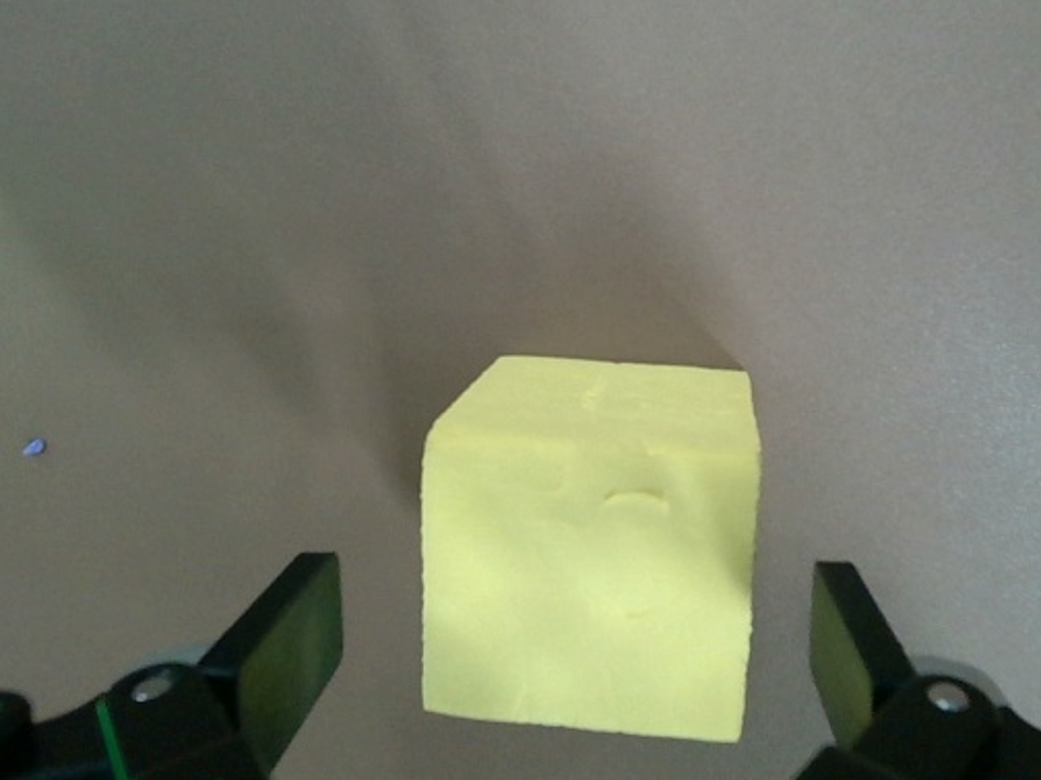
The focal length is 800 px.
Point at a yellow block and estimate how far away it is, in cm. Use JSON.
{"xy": [591, 545], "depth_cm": 14.8}
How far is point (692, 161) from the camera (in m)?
0.192
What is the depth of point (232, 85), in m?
0.198
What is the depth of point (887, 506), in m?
0.203
